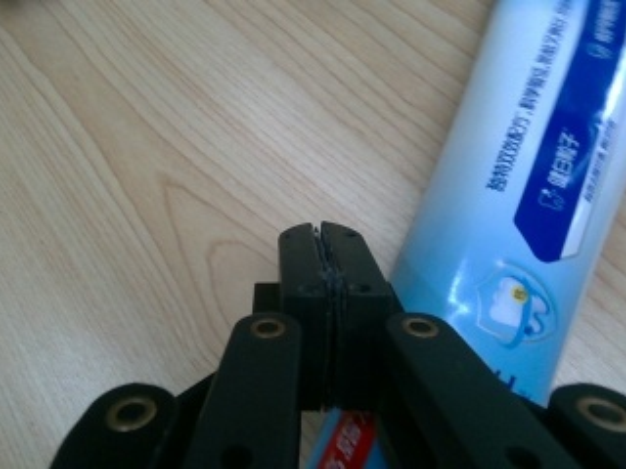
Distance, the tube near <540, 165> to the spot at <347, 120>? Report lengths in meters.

0.060 meters

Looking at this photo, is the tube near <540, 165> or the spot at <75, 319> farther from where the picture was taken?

The spot at <75, 319>

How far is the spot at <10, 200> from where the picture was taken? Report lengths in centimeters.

14.4 centimeters

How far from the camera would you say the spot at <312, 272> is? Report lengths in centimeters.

8.3 centimeters

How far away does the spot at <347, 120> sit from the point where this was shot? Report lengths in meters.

0.141 meters

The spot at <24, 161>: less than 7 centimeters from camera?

Nope

